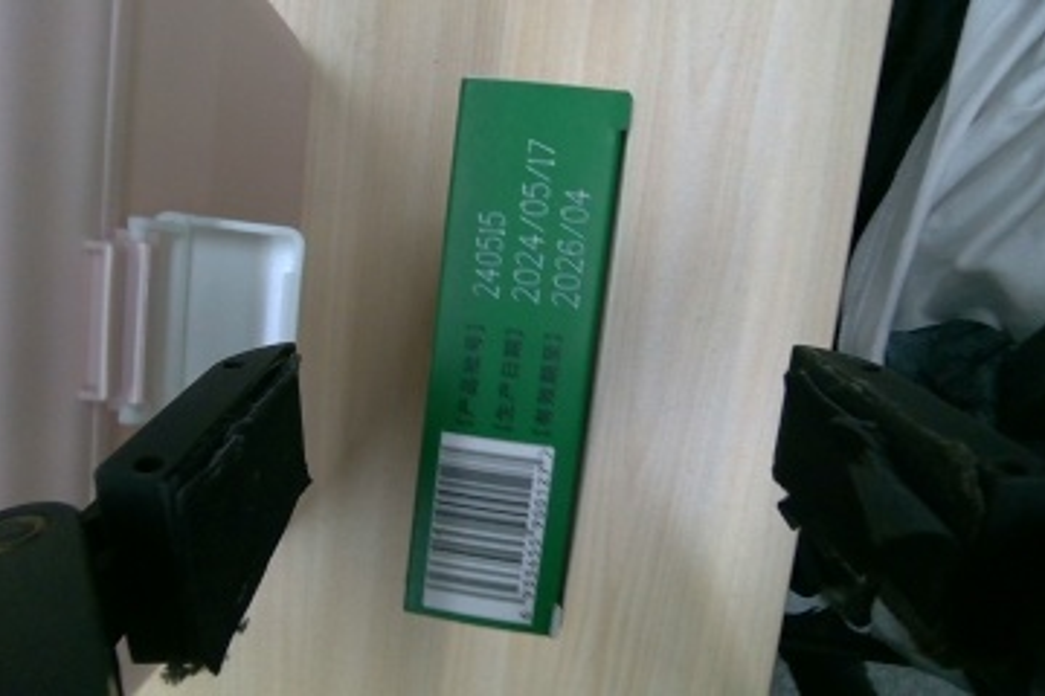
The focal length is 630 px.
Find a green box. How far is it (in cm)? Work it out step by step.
Location: (541, 131)
Opposite edges: (474, 621), (548, 84)
Size in the image = sqrt((548 - 474)^2 + (621 - 84)^2) = 542 px
Real size: about 9.2 cm
Distance = focal length * real size / size in the image = 630 * 9.2 / 542 = 10.7 cm
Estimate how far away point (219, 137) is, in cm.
16.8
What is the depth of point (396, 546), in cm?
25.5
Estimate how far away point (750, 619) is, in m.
0.250
